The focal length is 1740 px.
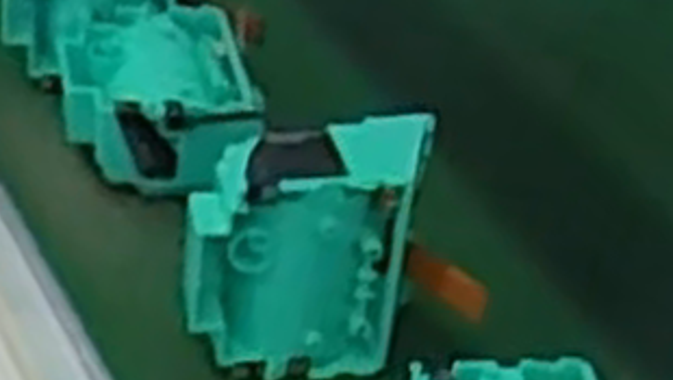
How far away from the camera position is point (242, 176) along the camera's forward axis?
51.7 centimetres

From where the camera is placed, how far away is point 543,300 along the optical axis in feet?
2.071

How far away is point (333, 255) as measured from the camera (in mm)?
527

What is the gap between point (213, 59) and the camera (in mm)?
647

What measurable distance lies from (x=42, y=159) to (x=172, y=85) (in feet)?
0.188

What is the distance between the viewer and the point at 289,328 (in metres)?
0.538

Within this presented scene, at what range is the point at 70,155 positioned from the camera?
2.067ft

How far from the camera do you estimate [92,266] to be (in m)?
0.595

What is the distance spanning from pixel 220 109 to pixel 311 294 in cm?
10.4

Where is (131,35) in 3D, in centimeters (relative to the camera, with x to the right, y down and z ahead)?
(-7.6, -5.7, 65.2)

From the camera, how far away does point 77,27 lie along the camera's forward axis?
0.652 meters

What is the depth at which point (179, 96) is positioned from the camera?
611 mm

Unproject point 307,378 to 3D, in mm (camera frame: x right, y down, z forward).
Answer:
(-9, 60, 547)

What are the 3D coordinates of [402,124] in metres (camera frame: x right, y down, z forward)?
(0.021, -0.020, 0.543)
